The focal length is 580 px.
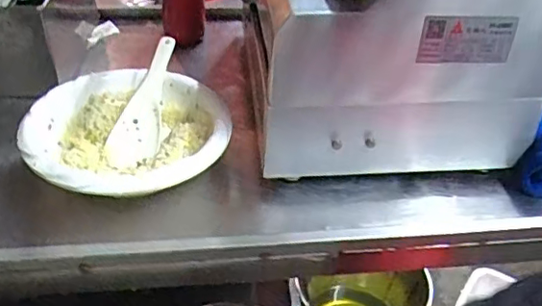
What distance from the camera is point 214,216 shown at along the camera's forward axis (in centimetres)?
69.7

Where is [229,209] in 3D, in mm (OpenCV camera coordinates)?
(-50, 67, 694)

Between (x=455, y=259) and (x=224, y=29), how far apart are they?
1.860 ft

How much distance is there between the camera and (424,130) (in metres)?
0.672

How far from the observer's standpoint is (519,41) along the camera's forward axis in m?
0.621

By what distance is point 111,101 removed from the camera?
74.9 cm

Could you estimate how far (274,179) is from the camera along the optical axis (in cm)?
69.6

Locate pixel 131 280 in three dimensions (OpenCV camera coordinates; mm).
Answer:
(-148, 134, 613)

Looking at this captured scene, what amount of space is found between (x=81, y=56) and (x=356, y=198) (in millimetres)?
498

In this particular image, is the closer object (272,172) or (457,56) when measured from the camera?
(457,56)

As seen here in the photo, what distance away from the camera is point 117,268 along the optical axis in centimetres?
60.1

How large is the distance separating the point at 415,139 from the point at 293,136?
145 mm

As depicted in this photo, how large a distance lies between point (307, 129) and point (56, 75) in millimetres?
391

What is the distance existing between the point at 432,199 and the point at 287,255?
218 mm

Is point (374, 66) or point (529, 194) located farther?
point (529, 194)

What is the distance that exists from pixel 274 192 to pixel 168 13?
407 millimetres

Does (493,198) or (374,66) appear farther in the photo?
(493,198)

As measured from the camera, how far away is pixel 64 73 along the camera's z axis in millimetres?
843

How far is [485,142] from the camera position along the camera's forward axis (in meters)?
0.688

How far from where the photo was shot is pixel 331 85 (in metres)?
0.628

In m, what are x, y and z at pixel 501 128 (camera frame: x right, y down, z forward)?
(0.268, -0.029, 0.677)
